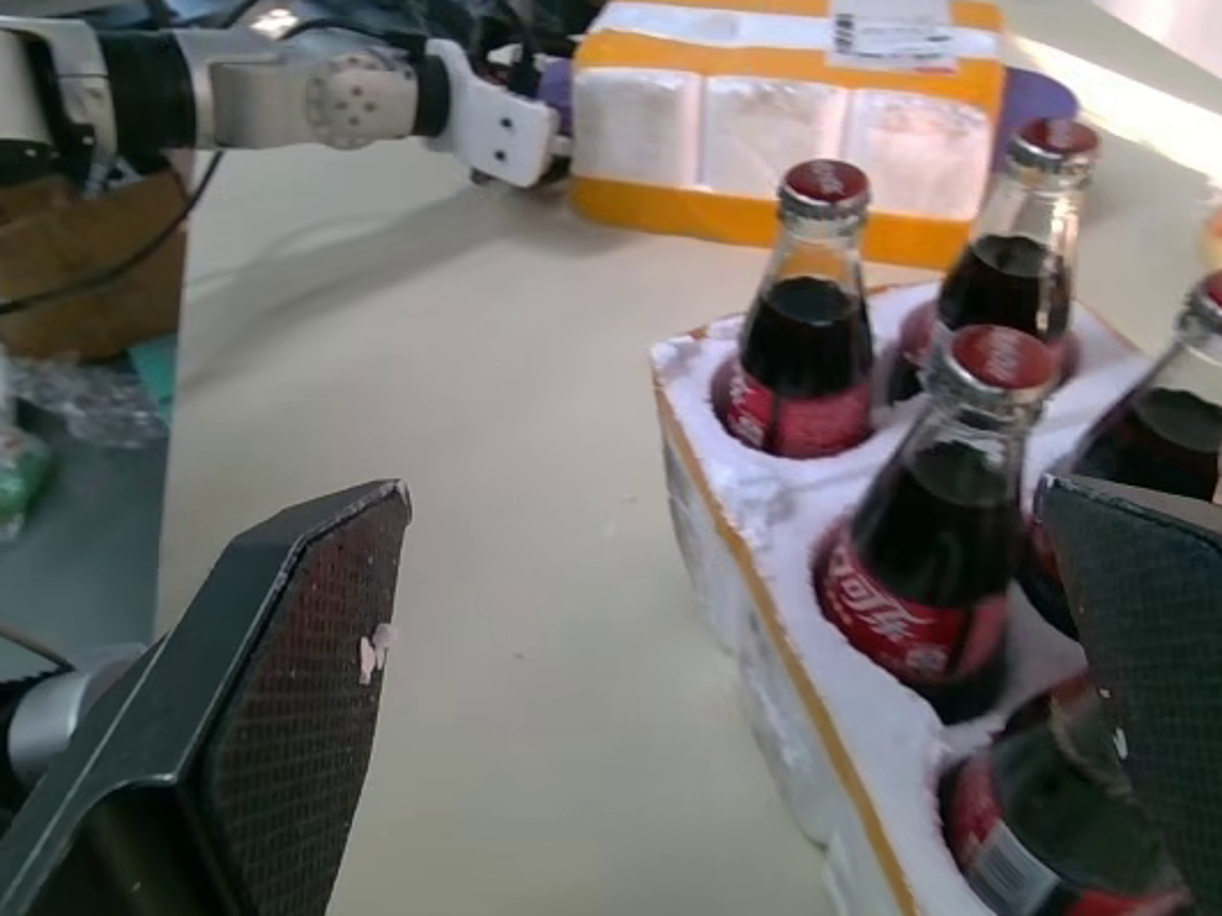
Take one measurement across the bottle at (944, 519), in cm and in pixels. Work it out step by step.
Physical size ≈ 4.2 cm
Opposite edges: (862, 506), (1023, 533)
Size in the image = √((1023 − 862)² + (533 − 506)²) = 163 px
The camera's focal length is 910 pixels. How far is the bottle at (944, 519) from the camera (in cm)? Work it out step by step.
Depth = focal length × physical size ÷ size in the image = 910 × 4.2 ÷ 163 = 23.4 cm
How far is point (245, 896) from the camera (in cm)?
6.2
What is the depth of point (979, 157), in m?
0.501
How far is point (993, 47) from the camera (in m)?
0.515
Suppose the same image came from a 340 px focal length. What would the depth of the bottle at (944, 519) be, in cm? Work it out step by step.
Depth = focal length × physical size ÷ size in the image = 340 × 4.2 ÷ 163 = 8.8 cm
